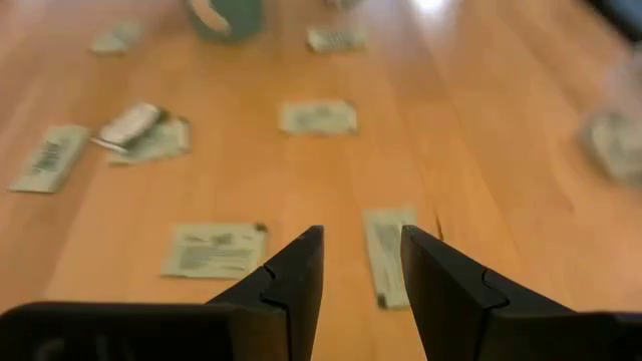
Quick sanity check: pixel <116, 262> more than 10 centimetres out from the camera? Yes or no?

Yes.

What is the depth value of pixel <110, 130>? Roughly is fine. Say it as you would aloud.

Twenty-six centimetres.

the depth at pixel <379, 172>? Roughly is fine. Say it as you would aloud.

Twenty-three centimetres.

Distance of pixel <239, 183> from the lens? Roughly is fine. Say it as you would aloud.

Twenty-three centimetres.

